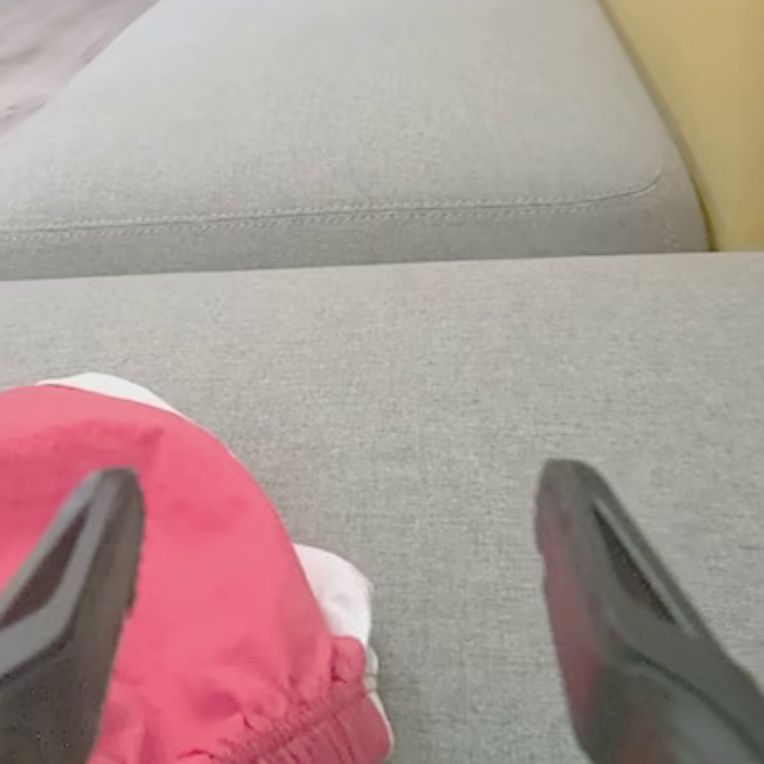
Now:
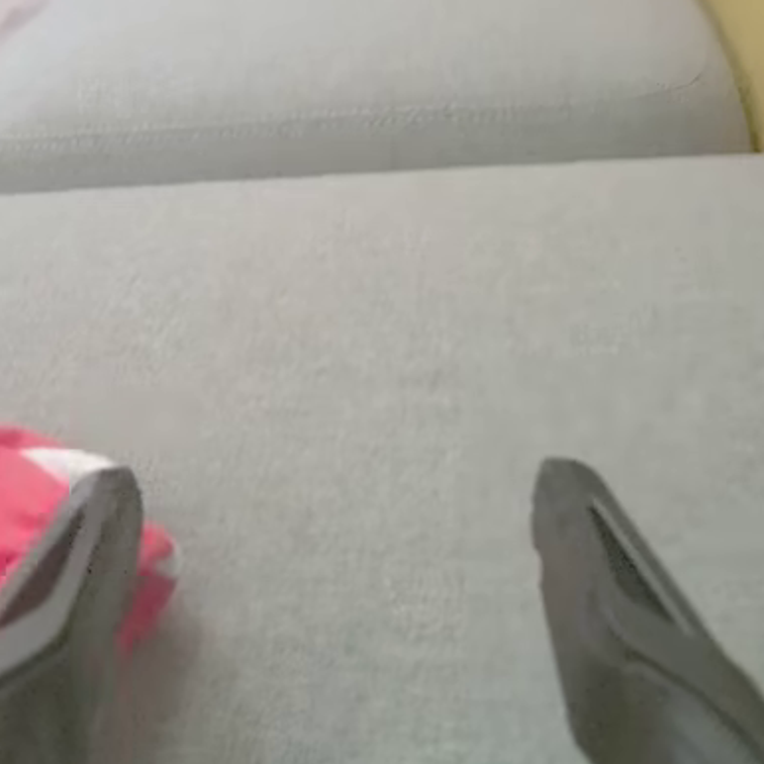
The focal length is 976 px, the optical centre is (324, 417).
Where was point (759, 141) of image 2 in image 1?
[714, 240]
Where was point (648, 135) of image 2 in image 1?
[611, 233]
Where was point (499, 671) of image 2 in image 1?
[460, 721]
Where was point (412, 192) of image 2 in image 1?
[387, 283]
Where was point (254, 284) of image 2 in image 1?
[238, 365]
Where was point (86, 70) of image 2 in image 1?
[82, 166]
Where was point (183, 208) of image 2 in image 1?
[172, 295]
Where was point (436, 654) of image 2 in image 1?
[401, 704]
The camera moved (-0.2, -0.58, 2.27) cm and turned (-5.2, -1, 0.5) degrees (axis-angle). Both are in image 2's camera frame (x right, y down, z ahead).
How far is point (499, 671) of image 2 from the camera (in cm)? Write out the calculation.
Same point in image 1: (460, 721)
Lens distortion: small
Corrected for the turn = (460, 721) rotated by (5.2, 1, -0.5) degrees = (476, 626)
Parallax in y = 626 − 671 = -45 px
Pixels from centre = 626 − 417 = 209 px
Depth = (focal length × move down − pixels from centre × move ahead) ÷ parallax = (976 × (-0.58) − 209 × 2.27) ÷ (-45) = (-566.08 − 474.43) ÷ (-45) = -1040.51 ÷ (-45) = 23.1 cm
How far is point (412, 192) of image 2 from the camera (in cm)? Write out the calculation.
Same point in image 1: (387, 283)
Lens distortion: small
Corrected for the turn = (387, 283) rotated by (5.2, 1, -0.5) degrees = (404, 190)
Parallax in x = 404 − 412 = -8 px, too small to triangulate
Depth by eye ≈ 42.7 cm
